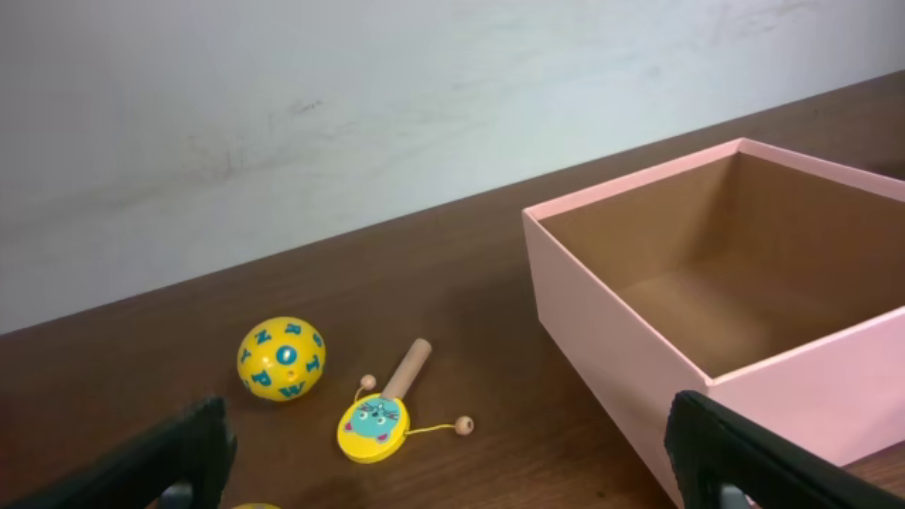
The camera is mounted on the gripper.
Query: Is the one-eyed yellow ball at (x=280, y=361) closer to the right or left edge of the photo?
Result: Left.
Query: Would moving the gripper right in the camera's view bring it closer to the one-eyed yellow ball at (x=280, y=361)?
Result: No.
